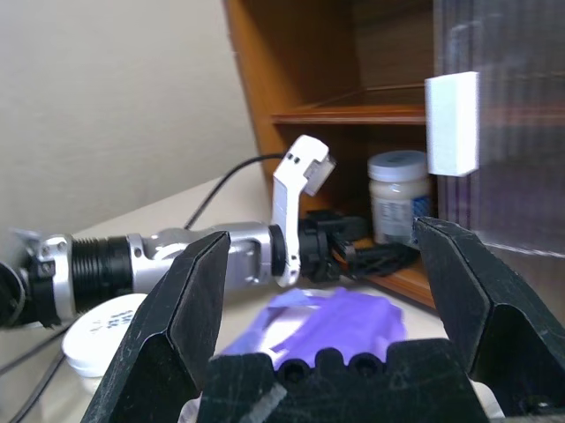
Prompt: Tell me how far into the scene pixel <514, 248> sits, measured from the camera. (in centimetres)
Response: around 21.1 cm

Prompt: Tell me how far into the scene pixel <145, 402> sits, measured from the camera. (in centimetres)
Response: around 6.3 cm

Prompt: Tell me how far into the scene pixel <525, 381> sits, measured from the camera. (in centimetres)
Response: around 6.3 cm

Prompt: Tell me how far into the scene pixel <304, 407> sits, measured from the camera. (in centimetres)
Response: around 5.4 cm

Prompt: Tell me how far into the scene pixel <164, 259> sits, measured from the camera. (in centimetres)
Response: around 24.9 cm

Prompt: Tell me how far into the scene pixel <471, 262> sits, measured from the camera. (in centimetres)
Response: around 7.7 cm

